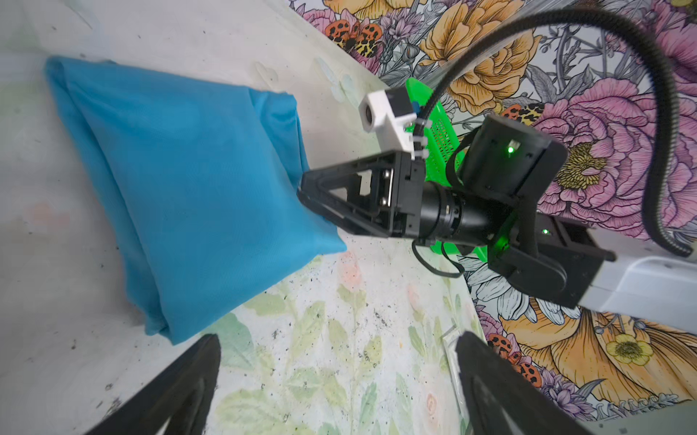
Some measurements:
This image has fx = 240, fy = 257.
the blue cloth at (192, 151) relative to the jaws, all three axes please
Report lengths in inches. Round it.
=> 5 inches to the left, then 2 inches up, then 5 inches forward.
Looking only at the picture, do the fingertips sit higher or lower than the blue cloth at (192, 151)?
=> Lower.
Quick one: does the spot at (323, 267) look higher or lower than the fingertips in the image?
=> Higher.
